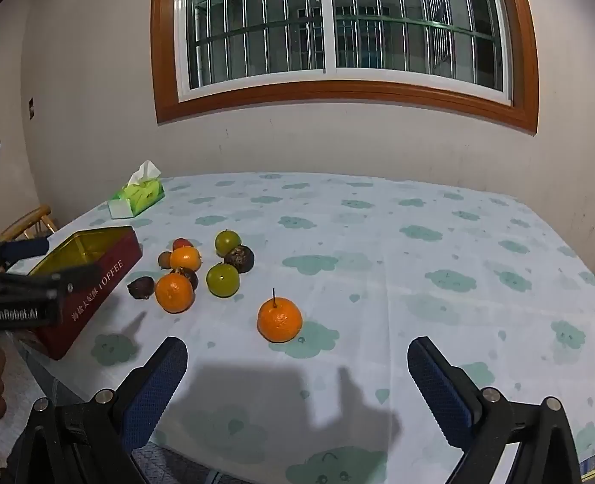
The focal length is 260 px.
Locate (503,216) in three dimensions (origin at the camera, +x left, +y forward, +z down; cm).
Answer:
(-46.2, 45.8, -6.8)

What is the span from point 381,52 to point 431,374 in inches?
42.65

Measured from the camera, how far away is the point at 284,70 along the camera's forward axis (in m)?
0.94

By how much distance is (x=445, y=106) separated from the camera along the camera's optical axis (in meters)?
0.67

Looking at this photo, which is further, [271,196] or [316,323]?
[271,196]

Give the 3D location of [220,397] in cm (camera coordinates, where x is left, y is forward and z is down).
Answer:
(6.1, 17.3, 12.0)

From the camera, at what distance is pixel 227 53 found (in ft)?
3.17

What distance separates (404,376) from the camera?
0.18 m

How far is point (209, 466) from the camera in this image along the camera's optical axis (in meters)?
0.12

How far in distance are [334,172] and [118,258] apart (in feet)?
2.45

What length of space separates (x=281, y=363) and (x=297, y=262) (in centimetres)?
15.3

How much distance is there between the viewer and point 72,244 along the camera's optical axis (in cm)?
36.4

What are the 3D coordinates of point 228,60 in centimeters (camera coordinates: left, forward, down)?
(31.5, 98.0, -84.7)

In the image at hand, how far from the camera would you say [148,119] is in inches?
39.56

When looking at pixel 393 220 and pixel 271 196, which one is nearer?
pixel 393 220

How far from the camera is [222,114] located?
916 mm

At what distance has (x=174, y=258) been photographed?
1.026ft

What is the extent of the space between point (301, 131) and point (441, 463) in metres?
0.93

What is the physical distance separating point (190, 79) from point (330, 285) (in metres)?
1.23

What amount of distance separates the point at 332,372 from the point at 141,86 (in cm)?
136.7

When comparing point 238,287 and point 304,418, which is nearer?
point 304,418

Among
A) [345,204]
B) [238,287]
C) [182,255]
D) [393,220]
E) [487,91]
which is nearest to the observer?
[238,287]

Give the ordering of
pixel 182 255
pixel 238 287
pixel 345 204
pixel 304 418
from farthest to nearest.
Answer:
1. pixel 345 204
2. pixel 182 255
3. pixel 238 287
4. pixel 304 418
